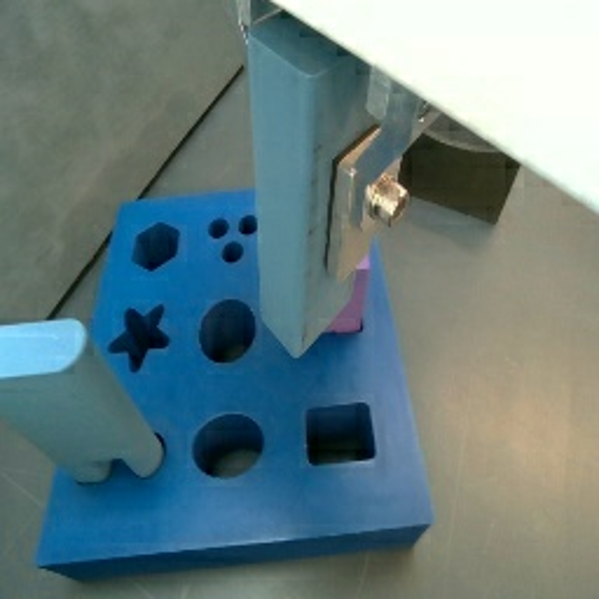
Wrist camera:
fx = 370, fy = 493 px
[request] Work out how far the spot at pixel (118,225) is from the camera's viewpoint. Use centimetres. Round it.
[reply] Maybe 33 centimetres.
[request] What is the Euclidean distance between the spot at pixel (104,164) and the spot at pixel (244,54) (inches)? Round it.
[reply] About 10 inches.
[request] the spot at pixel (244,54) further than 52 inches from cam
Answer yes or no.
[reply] no
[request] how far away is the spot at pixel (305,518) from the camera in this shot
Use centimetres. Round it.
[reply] It's about 21 centimetres away.
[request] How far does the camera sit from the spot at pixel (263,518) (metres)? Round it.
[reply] Its depth is about 0.21 metres.
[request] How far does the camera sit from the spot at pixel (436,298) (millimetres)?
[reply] The depth is 336 millimetres.
